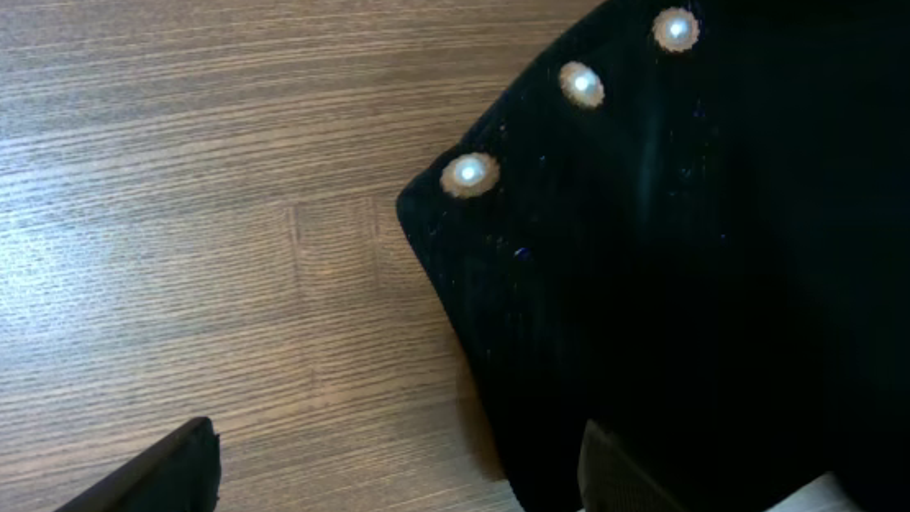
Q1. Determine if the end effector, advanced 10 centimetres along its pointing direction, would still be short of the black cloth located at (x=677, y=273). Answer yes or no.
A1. yes

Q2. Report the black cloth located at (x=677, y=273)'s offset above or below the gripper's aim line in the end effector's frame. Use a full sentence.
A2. The gripper's vertical error to the black cloth located at (x=677, y=273), expressed in its own frame, is 4.9 centimetres down.

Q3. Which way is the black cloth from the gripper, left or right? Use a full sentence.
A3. To reach the black cloth, the hand has to go right.

